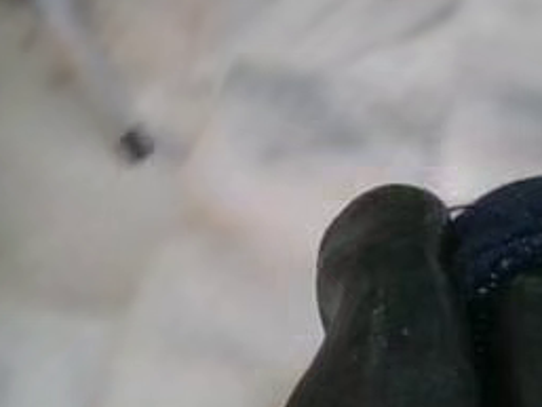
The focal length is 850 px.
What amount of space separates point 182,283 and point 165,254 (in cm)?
3.7

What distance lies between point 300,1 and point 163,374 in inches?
17.56

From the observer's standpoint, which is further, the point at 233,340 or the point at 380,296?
the point at 233,340

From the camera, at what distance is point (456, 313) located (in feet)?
0.229

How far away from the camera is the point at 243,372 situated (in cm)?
78.4

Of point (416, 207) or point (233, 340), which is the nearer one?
point (416, 207)

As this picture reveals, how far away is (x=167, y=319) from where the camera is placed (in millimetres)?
824

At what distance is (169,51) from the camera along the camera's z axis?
3.176 ft

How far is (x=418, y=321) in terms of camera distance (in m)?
0.067

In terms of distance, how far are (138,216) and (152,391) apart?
18.1 centimetres

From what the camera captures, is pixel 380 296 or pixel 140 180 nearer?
pixel 380 296

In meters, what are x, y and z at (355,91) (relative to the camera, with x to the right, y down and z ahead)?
(0.091, -0.119, 0.900)

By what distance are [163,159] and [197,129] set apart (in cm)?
4.7

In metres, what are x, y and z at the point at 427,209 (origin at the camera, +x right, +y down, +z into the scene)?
(0.016, 0.001, 0.086)

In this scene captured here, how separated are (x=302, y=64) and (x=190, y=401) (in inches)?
14.86

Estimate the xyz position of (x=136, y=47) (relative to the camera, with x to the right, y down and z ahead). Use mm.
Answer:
(-148, -175, 979)

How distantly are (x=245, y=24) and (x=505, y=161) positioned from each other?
0.337 m

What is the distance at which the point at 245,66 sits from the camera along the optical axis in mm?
941

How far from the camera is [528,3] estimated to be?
92.1cm

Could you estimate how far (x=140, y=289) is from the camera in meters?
0.843

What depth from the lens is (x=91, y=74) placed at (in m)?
0.863
